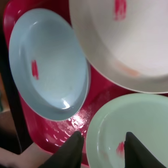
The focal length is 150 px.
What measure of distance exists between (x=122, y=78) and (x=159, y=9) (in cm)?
8.6

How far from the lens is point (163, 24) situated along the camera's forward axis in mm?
153

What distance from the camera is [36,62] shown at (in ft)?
0.987

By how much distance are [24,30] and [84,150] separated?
0.793 ft

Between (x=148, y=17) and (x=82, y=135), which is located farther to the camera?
(x=82, y=135)

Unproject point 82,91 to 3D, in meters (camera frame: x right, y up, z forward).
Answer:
(-0.002, -0.012, 0.247)

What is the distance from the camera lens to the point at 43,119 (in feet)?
1.089

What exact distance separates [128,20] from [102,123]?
14.9 centimetres

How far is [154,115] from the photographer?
182 millimetres

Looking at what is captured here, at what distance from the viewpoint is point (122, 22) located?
0.577ft

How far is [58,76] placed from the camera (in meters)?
0.274

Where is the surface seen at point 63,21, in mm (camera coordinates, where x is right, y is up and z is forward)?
(-30, 93, 231)

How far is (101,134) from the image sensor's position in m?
0.238

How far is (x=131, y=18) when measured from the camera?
0.170 metres

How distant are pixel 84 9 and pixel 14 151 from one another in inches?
13.80

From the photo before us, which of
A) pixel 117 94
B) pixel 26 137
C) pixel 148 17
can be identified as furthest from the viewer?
pixel 26 137

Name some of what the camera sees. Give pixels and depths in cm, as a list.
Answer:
- close white plate (164, 46): 15.8 cm

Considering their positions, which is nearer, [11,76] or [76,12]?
[76,12]
